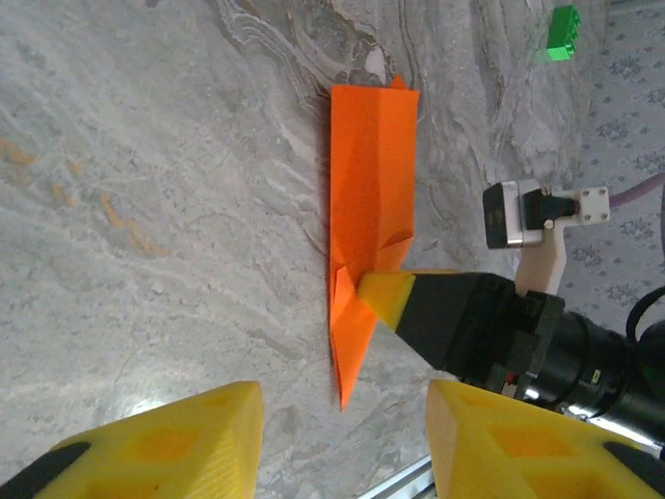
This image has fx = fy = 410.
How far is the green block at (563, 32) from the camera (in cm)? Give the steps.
True span ≈ 3.2 cm
Edges: (549, 30), (578, 35)
Span in the image = √((578 − 549)² + (35 − 30)²) = 29 px
Distance from the camera = focal length × true span / span in the image = 410 × 3.2 / 29 = 45.2 cm
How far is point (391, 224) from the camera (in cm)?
27.2
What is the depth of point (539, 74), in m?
0.464
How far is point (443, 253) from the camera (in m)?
0.348
